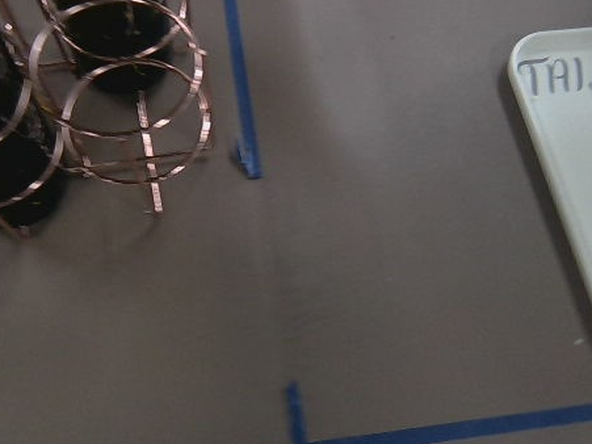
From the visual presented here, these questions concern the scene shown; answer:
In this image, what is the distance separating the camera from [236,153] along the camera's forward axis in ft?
1.391

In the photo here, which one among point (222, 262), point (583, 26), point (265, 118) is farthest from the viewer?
point (583, 26)

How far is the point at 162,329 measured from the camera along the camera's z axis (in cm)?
37.8

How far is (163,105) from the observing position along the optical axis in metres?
0.431

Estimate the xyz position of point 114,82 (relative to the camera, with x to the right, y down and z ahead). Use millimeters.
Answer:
(-127, -98, 420)

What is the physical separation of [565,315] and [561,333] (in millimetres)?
12

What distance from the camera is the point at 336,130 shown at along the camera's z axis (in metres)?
0.437

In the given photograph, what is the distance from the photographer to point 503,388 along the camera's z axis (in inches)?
15.16

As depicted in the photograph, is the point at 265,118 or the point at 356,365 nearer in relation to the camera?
the point at 356,365

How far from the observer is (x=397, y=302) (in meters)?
0.397

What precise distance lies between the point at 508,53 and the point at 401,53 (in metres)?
0.083

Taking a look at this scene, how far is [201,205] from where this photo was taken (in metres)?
0.408

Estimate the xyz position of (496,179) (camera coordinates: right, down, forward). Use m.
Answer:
(0.140, -0.030, 0.435)

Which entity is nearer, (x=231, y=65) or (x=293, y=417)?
(x=293, y=417)

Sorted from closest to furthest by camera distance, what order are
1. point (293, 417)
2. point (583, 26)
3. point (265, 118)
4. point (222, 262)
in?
point (293, 417) < point (222, 262) < point (265, 118) < point (583, 26)

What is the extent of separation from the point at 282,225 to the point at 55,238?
0.490 ft

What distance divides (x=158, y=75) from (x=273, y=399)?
0.237 m

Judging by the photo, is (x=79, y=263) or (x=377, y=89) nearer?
(x=79, y=263)

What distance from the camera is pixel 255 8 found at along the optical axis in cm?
46.8

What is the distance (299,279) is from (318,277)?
0.012m

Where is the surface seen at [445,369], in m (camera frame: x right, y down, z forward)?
(0.092, 0.091, 0.386)

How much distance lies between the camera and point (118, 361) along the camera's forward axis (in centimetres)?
36.9

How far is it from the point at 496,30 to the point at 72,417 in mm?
408
